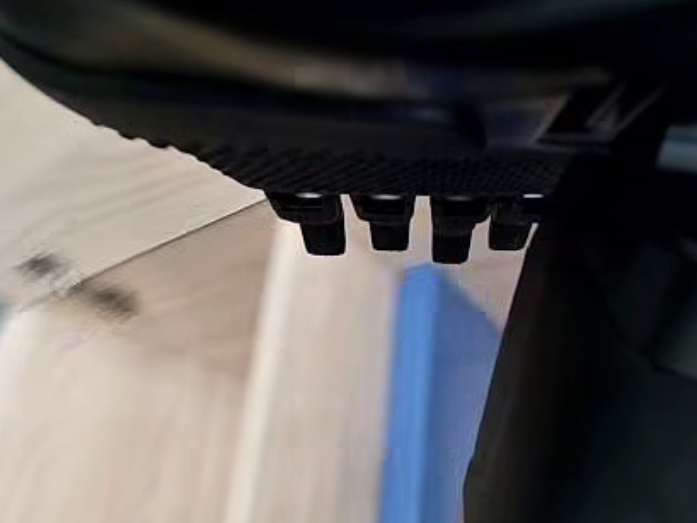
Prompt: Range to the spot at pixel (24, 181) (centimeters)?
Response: Its depth is about 43 centimeters.

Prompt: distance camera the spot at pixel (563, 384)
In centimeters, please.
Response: It's about 5 centimeters away.

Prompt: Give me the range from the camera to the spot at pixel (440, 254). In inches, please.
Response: 6 inches or so.

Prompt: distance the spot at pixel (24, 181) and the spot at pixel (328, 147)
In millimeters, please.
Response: I get 431 millimeters.

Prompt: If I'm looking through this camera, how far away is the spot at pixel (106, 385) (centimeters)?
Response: That's 61 centimeters.

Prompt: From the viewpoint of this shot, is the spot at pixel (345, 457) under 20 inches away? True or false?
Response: true

